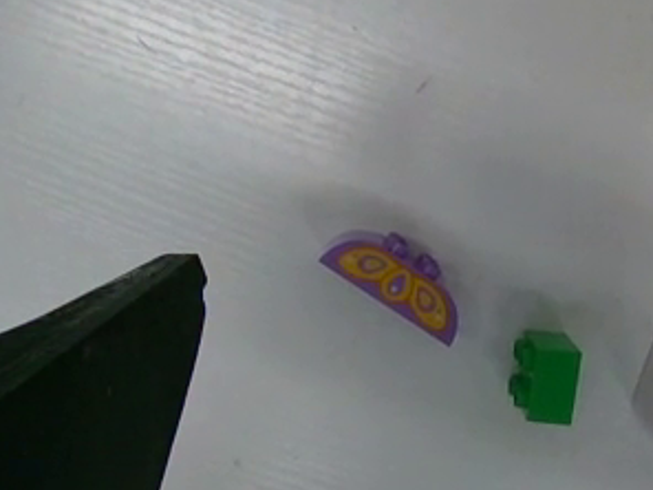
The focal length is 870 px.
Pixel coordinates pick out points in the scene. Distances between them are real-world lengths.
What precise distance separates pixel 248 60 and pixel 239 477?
0.594 ft

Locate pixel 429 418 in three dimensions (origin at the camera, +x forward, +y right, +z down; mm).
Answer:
(388, 46, 77)

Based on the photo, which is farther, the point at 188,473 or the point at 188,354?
the point at 188,473

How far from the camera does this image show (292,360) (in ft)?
1.273

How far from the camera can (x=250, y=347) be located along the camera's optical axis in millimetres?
388

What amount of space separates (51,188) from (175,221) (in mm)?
52

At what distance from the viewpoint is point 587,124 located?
0.365 metres

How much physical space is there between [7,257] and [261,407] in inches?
4.87

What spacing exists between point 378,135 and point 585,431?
0.162 m

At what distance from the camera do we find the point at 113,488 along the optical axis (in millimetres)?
122

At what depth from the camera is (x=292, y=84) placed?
1.218 feet

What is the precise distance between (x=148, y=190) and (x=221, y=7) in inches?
3.27

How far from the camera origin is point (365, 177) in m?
0.375

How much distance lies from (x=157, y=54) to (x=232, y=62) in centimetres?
3.1

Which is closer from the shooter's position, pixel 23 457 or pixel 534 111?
pixel 23 457

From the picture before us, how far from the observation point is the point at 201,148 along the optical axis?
14.86 inches

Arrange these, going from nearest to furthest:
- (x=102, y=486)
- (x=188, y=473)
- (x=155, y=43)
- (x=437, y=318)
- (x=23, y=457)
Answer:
(x=23, y=457)
(x=102, y=486)
(x=437, y=318)
(x=155, y=43)
(x=188, y=473)

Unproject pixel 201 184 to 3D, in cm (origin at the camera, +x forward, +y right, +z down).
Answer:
(38.0, -5.1, -2.6)

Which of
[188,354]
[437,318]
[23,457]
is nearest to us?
[23,457]

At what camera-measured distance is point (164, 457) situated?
0.143 meters

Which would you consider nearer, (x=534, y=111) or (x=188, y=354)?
(x=188, y=354)

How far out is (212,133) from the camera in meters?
0.376

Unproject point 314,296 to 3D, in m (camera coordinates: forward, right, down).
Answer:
(0.383, -0.004, 0.022)
